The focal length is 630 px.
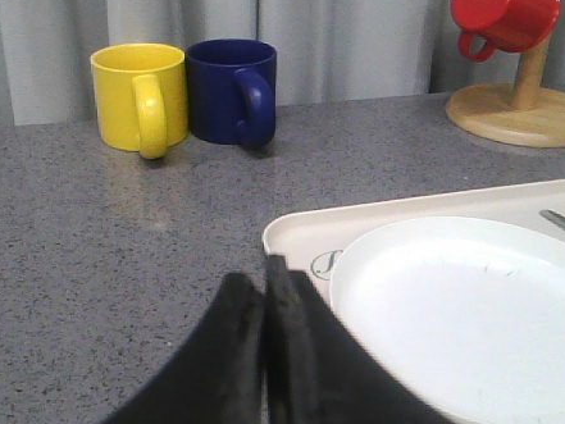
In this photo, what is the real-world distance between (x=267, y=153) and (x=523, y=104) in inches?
10.82

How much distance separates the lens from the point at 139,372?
1.155 feet

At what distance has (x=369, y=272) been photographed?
42.4 cm

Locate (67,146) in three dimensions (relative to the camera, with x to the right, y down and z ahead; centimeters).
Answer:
(-20.7, -6.3, 59.6)

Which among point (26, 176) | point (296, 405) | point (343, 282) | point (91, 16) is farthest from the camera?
point (91, 16)

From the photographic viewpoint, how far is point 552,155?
58.8cm

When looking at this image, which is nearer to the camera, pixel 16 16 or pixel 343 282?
pixel 343 282

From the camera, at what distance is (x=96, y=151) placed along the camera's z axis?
23.04 inches

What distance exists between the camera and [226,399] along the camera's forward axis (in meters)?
0.074

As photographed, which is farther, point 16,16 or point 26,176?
point 16,16

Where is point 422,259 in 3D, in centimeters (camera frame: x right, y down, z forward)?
(9.6, 3.2, 44.1)

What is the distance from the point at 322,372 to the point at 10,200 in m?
0.486

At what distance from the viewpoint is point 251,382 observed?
8.7 cm

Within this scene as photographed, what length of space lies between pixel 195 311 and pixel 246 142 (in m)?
0.222

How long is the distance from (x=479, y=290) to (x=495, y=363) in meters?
0.064

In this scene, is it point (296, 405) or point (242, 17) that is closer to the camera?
point (296, 405)

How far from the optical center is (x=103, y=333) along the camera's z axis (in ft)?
1.237

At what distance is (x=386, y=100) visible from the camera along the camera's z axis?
27.71 inches

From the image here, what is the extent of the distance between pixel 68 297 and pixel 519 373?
0.273m

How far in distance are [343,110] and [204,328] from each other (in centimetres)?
60.2

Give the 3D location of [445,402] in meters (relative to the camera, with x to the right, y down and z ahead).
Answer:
(0.083, 0.097, 0.335)

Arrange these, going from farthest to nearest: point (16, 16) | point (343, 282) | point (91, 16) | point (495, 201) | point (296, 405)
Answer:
point (91, 16)
point (16, 16)
point (495, 201)
point (343, 282)
point (296, 405)

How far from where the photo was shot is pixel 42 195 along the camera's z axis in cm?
51.5
